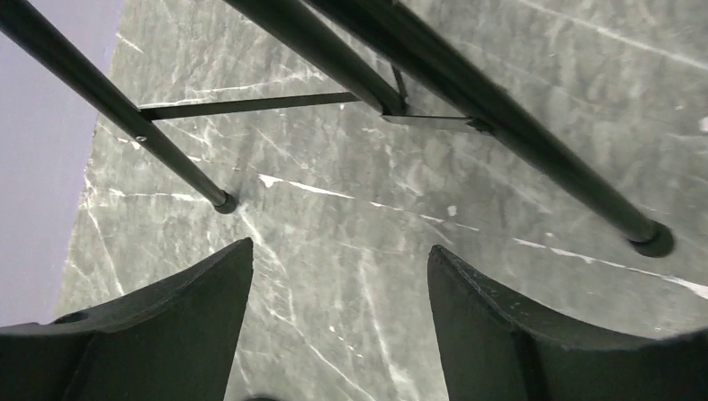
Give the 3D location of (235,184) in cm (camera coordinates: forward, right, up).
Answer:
(35.7, -10.9, 1.4)

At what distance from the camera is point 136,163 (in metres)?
0.430

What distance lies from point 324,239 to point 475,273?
8.13 inches

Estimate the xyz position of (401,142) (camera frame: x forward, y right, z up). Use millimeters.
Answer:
(285, 35, 42)

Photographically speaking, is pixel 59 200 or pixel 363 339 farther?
pixel 59 200

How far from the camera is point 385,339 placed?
0.907 feet

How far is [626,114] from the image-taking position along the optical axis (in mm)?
222

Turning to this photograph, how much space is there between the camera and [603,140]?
0.741 feet

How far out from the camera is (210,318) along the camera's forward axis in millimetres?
104

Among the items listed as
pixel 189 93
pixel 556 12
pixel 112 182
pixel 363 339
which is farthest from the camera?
pixel 112 182

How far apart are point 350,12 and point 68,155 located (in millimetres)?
509

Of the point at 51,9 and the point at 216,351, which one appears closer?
the point at 216,351

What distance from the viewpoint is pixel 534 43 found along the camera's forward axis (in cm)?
24.9

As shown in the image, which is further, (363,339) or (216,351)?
(363,339)

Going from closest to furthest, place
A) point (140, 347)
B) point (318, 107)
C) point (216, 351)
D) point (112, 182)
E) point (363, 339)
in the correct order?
point (140, 347), point (216, 351), point (363, 339), point (318, 107), point (112, 182)

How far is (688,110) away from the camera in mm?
209

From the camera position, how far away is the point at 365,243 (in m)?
0.291

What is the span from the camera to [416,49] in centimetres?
9.8

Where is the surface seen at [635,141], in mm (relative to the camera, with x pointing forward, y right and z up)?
(219, 160, 34)

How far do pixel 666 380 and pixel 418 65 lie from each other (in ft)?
0.272

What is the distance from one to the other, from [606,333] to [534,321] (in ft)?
0.040

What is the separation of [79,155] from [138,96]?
116mm

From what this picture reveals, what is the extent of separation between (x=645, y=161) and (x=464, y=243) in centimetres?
11.1
